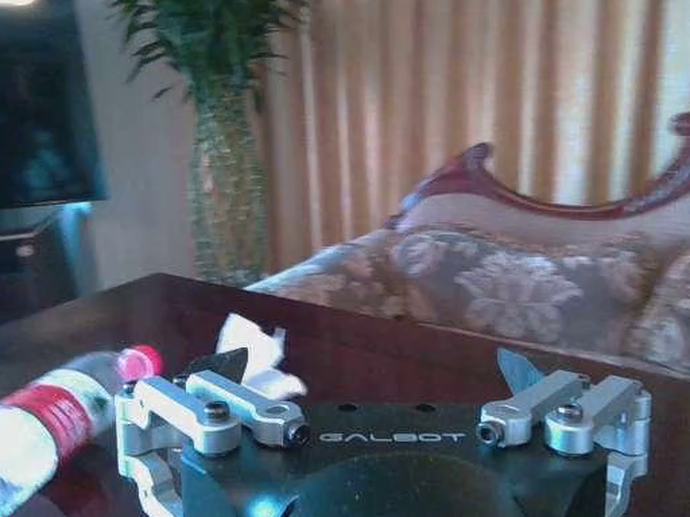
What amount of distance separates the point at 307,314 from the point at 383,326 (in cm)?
9.9

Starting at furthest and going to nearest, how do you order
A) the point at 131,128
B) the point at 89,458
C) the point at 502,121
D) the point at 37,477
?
the point at 131,128
the point at 502,121
the point at 89,458
the point at 37,477

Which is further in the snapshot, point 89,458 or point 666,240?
point 666,240

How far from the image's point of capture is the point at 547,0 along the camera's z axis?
1.914 metres

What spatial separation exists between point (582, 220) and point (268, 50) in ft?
4.371

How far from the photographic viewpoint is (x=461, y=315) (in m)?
1.476

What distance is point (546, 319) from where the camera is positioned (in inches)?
54.15

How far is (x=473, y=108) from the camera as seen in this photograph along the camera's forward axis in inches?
85.79

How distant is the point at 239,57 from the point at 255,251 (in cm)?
78.8

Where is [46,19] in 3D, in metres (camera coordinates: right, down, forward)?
(-1.185, -0.951, 2.046)

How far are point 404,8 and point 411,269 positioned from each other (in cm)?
129.8

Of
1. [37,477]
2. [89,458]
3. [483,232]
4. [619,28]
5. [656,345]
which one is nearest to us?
[37,477]

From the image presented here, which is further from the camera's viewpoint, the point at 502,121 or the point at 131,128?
the point at 131,128

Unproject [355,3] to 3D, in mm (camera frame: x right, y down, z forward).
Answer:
(47, -1158, 2334)

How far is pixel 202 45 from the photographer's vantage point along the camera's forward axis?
6.130 ft

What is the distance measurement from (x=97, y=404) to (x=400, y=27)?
2213 millimetres

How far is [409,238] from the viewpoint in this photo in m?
1.593

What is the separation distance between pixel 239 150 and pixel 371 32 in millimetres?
831

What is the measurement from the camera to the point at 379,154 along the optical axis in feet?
8.187

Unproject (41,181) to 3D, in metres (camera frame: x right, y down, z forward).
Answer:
(-1.269, -0.325, 2.187)

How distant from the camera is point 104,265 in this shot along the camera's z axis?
261.3cm

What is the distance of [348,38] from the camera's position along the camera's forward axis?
2.401 metres

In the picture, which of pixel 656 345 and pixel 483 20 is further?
pixel 483 20
